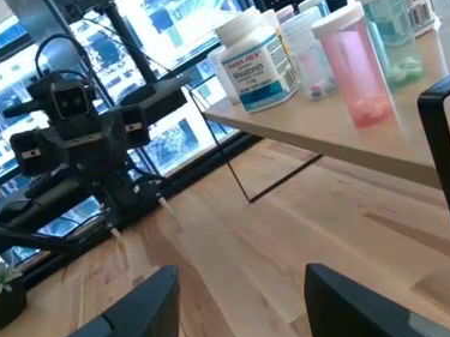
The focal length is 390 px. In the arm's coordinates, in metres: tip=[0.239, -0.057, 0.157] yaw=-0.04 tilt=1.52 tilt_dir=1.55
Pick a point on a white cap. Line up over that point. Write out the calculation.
White cap: at (346, 14)
Spot straight below the gripper: below the picture
Gap right in the picture ~ 0.083 m
Gap up in the picture ~ 0.119 m
Picture right, in the arm's axes = (cos(yaw), sin(yaw)) = (cos(-0.04), sin(-0.04)) = (0.999, -0.040)
Picture up, in the arm's axes = (-sin(yaw), cos(yaw)) = (0.040, 0.999)
Move = gap right * picture right + gap up * picture up = 0.083 * (0.999, -0.040) + 0.119 * (0.040, 0.999) = (0.088, 0.116) m
Goal = tip + move = (0.239, -0.057) + (0.088, 0.116) = (0.327, 0.059) m
Length of the move = sqrt(0.088**2 + 0.116**2) = 0.146 m
Lined up already (within 0.02 m)? 0.146 >= 0.02, so no
